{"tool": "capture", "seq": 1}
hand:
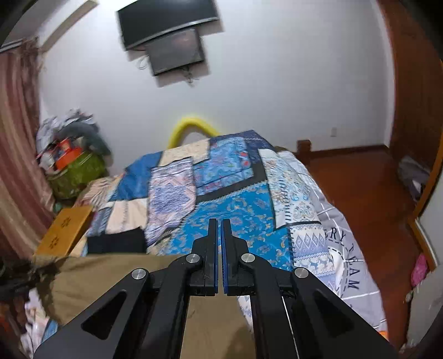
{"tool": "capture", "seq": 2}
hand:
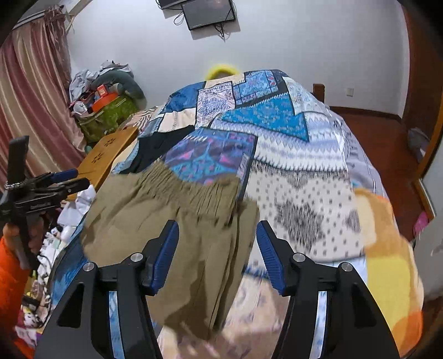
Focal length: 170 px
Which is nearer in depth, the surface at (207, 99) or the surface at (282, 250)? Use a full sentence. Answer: In the comparison between the surface at (207, 99) and the surface at (282, 250), the closer to the camera is the surface at (282, 250).
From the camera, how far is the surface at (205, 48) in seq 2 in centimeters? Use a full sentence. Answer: The range from the camera to the surface at (205, 48) in seq 2 is 114.0 cm.
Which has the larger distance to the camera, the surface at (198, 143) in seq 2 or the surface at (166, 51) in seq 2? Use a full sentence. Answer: Of the two, the surface at (198, 143) in seq 2 and the surface at (166, 51) in seq 2, the farther is the surface at (166, 51) in seq 2.
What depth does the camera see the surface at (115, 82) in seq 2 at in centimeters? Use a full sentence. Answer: The surface at (115, 82) in seq 2 is at a depth of 124.8 cm.
